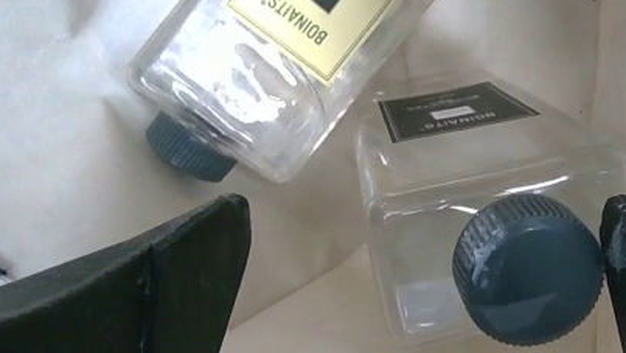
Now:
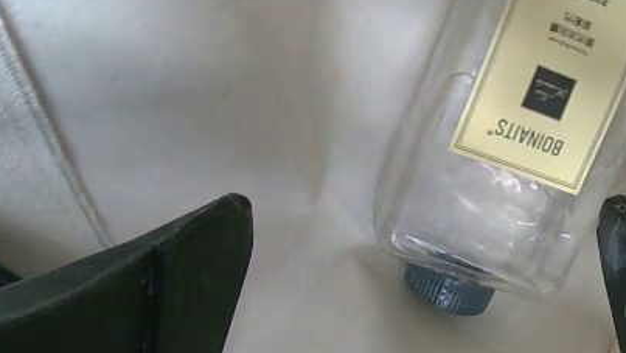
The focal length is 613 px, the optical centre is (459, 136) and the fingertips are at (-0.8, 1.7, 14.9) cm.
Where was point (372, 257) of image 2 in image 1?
[121, 107]
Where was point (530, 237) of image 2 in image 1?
[277, 114]
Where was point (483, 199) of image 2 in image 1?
[240, 62]
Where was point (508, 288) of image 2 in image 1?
[247, 160]
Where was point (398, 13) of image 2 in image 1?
out of view
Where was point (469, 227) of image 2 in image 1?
[222, 88]
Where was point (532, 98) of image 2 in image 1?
out of view
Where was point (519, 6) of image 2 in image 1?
out of view
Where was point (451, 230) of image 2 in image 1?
[203, 86]
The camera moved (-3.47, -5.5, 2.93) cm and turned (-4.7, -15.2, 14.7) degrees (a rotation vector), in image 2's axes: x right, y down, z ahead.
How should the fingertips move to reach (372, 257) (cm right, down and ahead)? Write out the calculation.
Match in image 1: (121, 107)
Lens distortion: small
Without the rotation = (121, 107) rotated by (4.7, 15.2, -14.7) degrees = (305, 121)
Parallax in y = 121 - 257 = -136 px
Pixels from centre = 121 - 136 = -15 px
Depth = (focal length × move down - pixels from centre × move ahead) / parallax = (613 × (-5.5) - (-15) × 2.93) / (-136) = (-3371.5 - (-43.95)) / (-136) = -3327.55 / (-136) = 24.5 cm
Right of the camera = (x - centre x) × depth / focal length = (372 - 459) × 24.5 / 613 = -3.5 cm
Down from the camera = (y - centre y) × depth / focal length = (257 - 136) × 24.5 / 613 = 4.8 cm
Offset = (right, down, depth) - fingertips = (-3.5, 4.8, 24.5) - (-0.8, 1.7, 14.9) = (-2.7, 3.1, 9.6) cm
If I closed now, would that point be between the fingertips? no
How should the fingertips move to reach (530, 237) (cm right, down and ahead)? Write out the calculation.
Match in image 1: (277, 114)
Lens distortion: small
Without the rotation = (277, 114) rotated by (4.7, 15.2, -14.7) degrees = (437, 91)
Parallax in y = 91 - 237 = -146 px
Pixels from centre = 91 - 136 = -45 px
Depth = (focal length × move down - pixels from centre × move ahead) / parallax = (613 × (-5.5) - (-45) × 2.93) / (-146) = (-3371.5 - (-131.85)) / (-146) = -3239.65 / (-146) = 22.2 cm
Right of the camera = (x - centre x) × depth / focal length = (530 - 459) × 22.2 / 613 = 2.6 cm
Down from the camera = (y - centre y) × depth / focal length = (237 - 136) × 22.2 / 613 = 3.7 cm
Offset = (right, down, depth) - fingertips = (2.6, 3.7, 22.2) - (-0.8, 1.7, 14.9) = (3.4, 2.0, 7.3) cm
If I closed now, would that point be between the fingertips? no
